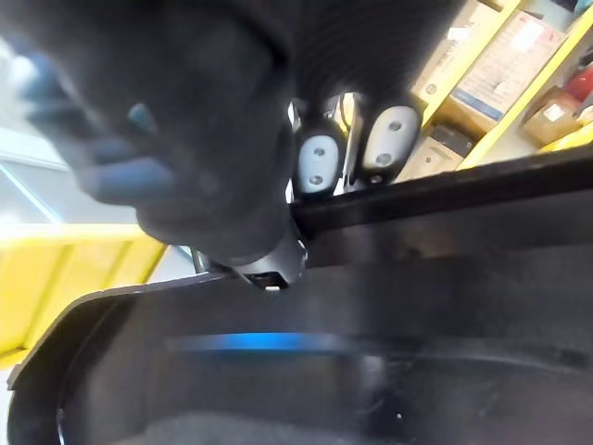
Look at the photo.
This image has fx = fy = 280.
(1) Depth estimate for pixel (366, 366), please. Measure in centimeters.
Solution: 11
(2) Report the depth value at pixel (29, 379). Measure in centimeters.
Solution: 18
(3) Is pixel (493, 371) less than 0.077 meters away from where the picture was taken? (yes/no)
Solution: No
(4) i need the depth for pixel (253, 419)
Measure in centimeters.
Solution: 13
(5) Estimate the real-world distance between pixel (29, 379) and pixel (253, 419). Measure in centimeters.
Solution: 16
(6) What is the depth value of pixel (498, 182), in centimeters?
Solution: 10
